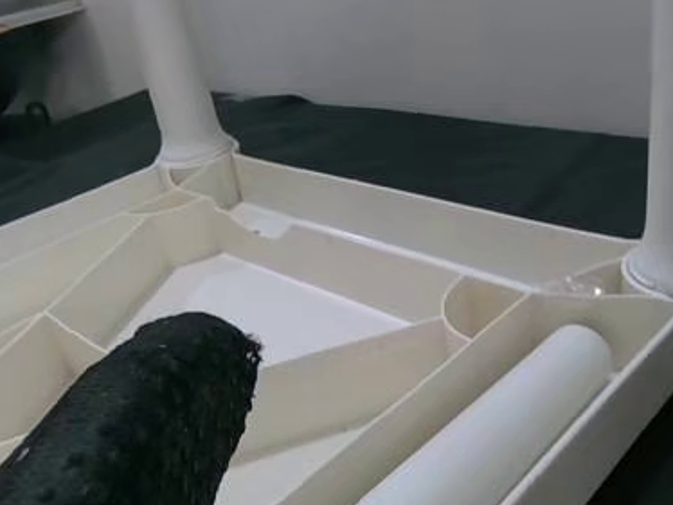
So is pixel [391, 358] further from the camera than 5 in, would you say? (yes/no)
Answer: Yes
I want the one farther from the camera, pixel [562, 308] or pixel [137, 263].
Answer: Pixel [137, 263]
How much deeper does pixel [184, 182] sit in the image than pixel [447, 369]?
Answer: Approximately 8.7 in
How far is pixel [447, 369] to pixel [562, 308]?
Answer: Approximately 2.1 in
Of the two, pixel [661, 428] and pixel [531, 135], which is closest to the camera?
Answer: Pixel [661, 428]
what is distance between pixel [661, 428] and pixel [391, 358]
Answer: Approximately 3.8 in
